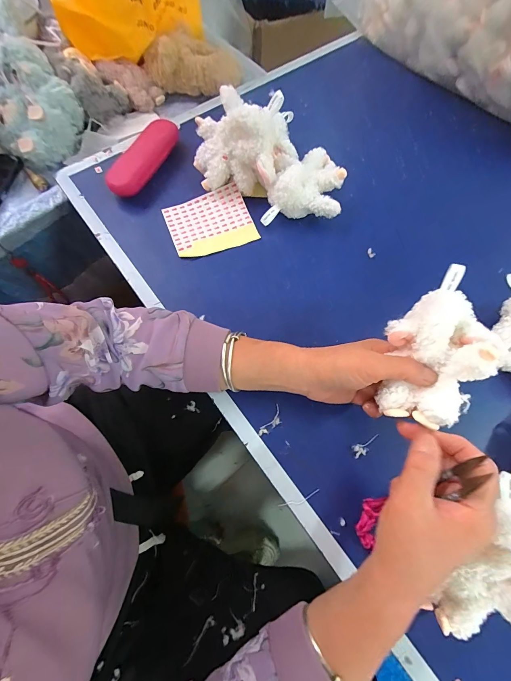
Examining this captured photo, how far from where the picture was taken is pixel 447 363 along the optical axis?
0.864 feet

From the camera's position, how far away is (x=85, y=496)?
275mm

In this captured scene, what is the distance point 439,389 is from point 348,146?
45.3 centimetres

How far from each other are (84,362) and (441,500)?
12.64 inches

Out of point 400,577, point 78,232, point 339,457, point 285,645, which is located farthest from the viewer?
point 78,232

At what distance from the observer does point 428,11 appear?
0.501 metres

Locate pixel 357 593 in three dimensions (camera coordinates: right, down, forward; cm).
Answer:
(8.3, 20.6, 24.9)

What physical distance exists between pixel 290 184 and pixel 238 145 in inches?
3.61

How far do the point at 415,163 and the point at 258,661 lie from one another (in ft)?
2.237

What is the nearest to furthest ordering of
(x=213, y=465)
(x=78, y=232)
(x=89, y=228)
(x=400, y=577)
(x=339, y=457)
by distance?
(x=400, y=577), (x=339, y=457), (x=89, y=228), (x=78, y=232), (x=213, y=465)

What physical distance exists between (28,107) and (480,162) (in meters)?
0.720

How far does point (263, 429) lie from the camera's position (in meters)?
0.357

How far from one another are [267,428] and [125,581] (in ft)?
0.833

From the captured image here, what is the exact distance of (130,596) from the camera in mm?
387

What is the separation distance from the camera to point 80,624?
0.239 m

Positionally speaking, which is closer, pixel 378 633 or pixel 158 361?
pixel 378 633

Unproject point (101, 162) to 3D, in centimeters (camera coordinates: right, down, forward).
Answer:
(-24.0, -27.7, 47.6)

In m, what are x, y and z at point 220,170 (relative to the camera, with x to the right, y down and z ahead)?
(-0.049, -0.243, 0.437)

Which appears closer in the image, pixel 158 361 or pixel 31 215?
pixel 158 361

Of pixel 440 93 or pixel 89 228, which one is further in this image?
pixel 440 93

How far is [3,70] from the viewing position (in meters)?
0.475

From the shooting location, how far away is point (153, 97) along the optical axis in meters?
0.549

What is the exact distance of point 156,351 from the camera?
323 mm
